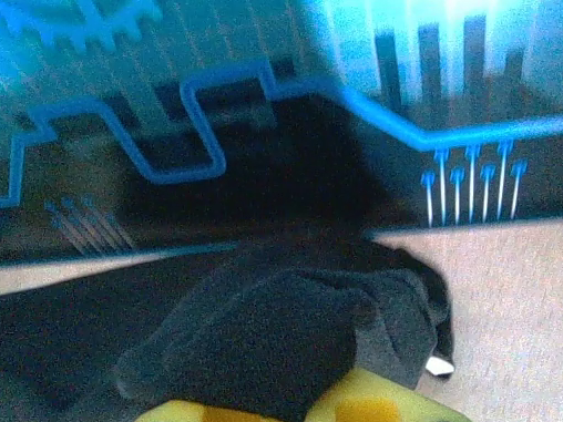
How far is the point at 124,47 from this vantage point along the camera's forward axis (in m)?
0.484

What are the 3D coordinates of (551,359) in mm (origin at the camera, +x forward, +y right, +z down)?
(457, 293, 161)

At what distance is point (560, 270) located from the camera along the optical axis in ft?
1.702

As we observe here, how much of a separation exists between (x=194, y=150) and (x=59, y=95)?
0.177 meters

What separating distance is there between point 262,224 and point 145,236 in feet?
0.694

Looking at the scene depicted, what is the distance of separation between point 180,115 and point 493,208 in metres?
0.438

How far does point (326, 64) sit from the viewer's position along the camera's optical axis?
46.6 cm

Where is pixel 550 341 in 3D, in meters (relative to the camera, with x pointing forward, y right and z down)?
(0.469, 0.299, 0.145)

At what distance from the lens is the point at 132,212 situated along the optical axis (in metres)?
0.700

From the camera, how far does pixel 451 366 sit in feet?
1.581

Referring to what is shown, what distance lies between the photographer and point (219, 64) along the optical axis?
48.4 cm

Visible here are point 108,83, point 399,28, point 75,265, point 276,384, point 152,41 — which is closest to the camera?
point 276,384

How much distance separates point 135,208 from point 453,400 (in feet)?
1.713

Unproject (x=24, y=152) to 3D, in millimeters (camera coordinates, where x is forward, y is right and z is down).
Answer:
(629, -368, -84)

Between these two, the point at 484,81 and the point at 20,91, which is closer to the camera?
the point at 484,81

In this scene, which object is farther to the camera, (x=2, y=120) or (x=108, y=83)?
(x=2, y=120)

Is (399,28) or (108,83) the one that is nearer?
(399,28)

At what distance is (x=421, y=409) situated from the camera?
0.066 m

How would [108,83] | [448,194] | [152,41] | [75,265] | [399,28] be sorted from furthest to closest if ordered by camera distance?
[75,265], [448,194], [108,83], [152,41], [399,28]

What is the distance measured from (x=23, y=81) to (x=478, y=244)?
0.617 meters

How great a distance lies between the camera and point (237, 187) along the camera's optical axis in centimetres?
62.7

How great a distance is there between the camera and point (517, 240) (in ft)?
1.845

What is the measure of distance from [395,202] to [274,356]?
0.554m
